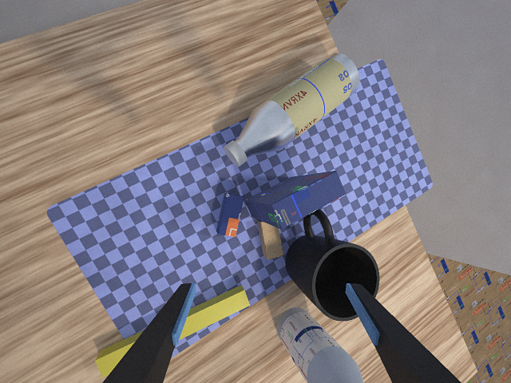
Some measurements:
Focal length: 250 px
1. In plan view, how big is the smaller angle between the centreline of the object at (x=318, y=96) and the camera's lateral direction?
38 degrees
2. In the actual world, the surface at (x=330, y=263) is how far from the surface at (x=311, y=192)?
0.170 meters
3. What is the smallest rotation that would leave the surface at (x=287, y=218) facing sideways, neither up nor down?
90 degrees
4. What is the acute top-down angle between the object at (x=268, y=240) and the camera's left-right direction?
79 degrees
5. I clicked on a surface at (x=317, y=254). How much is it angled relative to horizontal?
88 degrees
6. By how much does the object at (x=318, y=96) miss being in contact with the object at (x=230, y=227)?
0.034 meters
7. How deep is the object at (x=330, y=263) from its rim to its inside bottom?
0.081 meters
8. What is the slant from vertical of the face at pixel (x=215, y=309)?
89 degrees
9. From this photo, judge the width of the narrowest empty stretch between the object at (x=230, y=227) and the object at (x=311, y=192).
0.006 meters
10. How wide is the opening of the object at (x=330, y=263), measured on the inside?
0.078 meters
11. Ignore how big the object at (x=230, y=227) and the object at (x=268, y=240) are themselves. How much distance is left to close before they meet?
0.029 meters
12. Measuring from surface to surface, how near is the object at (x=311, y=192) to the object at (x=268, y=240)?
0.007 meters
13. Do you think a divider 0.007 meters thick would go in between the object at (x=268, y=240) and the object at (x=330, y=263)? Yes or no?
yes
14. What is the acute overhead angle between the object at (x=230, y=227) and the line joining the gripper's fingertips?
78 degrees
